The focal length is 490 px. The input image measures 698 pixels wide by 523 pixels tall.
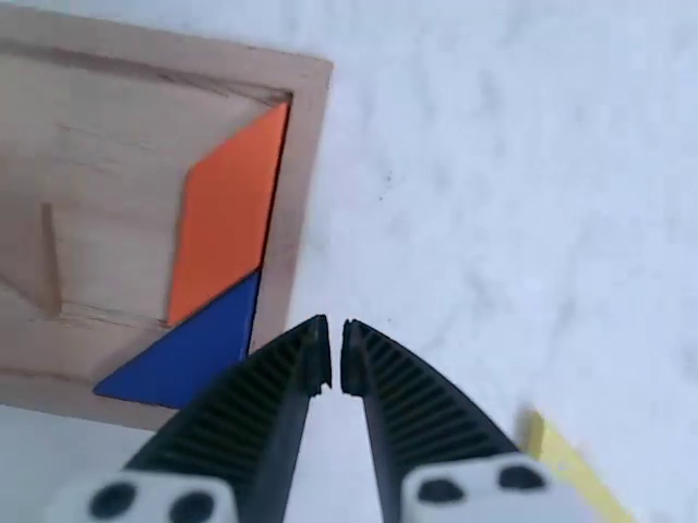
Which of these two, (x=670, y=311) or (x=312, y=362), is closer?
(x=312, y=362)

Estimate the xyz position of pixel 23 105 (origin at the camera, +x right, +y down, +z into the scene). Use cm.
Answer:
(-10.3, -4.8, 15.0)

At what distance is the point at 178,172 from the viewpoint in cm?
15.3

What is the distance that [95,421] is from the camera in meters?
0.17

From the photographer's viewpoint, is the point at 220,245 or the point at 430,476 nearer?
the point at 430,476

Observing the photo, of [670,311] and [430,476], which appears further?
[670,311]

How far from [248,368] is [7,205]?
4.30 inches

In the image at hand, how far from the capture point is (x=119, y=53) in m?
0.15

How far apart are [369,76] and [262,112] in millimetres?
34

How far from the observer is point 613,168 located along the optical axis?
0.15 metres

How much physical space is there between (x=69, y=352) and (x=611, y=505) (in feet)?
0.62

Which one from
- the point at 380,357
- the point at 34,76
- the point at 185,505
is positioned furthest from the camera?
the point at 34,76

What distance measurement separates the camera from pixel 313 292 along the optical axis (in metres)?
0.16

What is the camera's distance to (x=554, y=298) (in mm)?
158

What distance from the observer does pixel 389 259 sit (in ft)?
0.52

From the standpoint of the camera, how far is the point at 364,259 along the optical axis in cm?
15.8

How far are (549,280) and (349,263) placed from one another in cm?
6.4

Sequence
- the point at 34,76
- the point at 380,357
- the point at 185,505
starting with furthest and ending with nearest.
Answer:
1. the point at 34,76
2. the point at 380,357
3. the point at 185,505

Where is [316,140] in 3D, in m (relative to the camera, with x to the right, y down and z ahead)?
(-0.014, -0.037, 0.150)

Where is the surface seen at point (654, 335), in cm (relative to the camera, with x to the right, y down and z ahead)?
(9.5, 2.4, 16.0)

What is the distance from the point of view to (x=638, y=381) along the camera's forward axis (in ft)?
0.53

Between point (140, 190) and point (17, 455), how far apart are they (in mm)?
106
